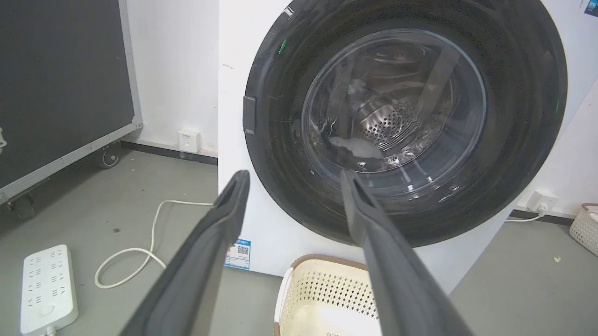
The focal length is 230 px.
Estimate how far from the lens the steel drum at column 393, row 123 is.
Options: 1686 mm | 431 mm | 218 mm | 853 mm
431 mm
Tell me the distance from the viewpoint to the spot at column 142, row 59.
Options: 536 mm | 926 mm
926 mm
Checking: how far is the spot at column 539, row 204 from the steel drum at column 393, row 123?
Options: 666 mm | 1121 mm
1121 mm
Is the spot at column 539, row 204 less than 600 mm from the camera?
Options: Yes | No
No
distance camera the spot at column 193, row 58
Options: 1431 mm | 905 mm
905 mm
